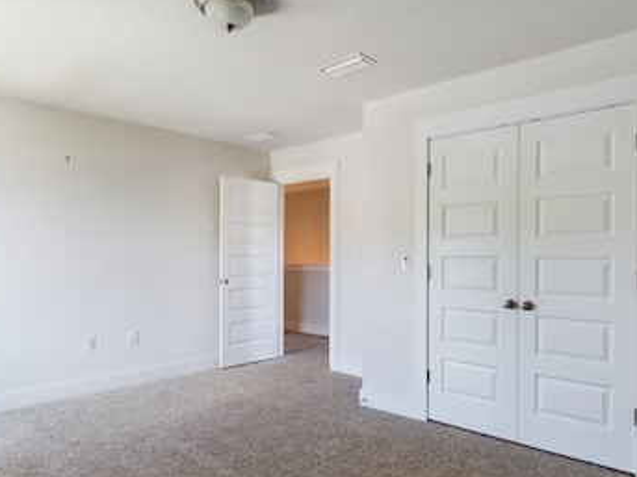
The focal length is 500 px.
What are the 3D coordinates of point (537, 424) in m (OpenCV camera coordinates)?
(1.37, 1.17, 3.39)

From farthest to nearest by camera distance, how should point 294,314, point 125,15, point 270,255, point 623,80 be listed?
1. point 294,314
2. point 270,255
3. point 623,80
4. point 125,15

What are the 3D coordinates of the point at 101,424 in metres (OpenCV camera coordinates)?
(-1.59, 1.34, 3.57)

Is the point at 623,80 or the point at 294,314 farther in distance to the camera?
the point at 294,314

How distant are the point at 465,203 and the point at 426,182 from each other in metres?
0.34

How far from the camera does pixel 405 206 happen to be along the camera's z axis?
13.1 feet

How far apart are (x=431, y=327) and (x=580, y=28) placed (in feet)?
7.11

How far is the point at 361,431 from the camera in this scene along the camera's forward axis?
3.60m

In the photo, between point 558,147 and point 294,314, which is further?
point 294,314

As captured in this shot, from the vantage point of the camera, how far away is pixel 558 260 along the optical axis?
10.8ft

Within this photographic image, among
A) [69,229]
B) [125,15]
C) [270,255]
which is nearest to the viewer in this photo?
[125,15]

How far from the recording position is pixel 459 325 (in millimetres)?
3727

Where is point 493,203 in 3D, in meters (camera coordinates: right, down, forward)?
(1.18, -0.25, 3.56)

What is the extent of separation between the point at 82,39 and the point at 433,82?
7.99ft

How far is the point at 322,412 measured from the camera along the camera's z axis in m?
3.96

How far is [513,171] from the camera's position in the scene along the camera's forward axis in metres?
3.46

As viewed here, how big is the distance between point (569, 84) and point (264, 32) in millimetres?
1914

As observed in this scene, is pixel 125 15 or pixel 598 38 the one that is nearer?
pixel 125 15

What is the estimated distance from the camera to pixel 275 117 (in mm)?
4542

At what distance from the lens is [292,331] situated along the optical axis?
7.89 metres

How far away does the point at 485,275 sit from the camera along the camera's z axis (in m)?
3.60

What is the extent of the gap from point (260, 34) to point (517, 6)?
4.45 ft

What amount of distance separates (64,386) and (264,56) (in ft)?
10.6
